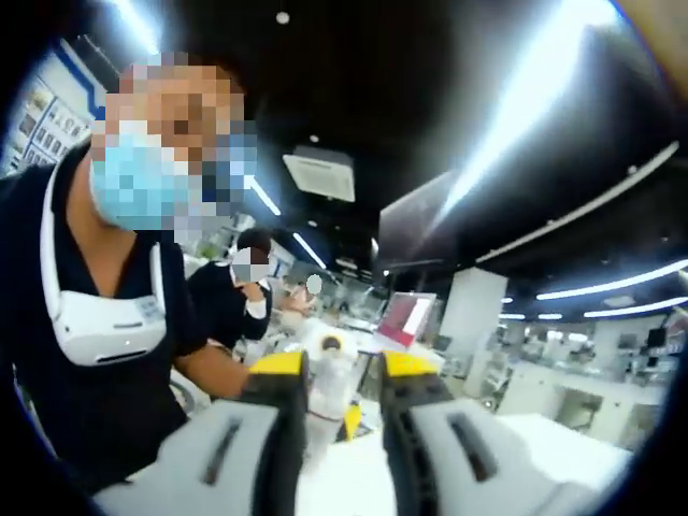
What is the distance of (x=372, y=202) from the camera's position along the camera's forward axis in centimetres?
358.7

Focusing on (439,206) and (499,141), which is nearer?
(439,206)

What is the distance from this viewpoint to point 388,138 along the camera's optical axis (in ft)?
6.904

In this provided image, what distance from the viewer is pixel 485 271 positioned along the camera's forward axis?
166.15 inches

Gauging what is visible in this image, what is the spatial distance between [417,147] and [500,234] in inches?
86.04

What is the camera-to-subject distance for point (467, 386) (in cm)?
294.5

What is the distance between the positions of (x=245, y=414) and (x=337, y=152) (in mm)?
2869

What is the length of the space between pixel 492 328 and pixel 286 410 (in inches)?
201.03

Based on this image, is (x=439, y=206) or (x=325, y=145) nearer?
(x=439, y=206)

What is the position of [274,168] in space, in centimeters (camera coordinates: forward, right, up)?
(339.9, -112.3, 141.2)

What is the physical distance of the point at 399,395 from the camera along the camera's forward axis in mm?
67

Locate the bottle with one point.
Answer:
[326, 392]

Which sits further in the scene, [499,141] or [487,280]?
[487,280]

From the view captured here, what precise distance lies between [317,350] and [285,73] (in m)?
2.266

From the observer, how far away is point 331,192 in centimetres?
337.4

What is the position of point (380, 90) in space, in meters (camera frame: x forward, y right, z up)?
(1.554, 0.318, 1.408)

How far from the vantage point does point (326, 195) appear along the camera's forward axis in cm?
348.5

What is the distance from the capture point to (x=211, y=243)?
461.4cm
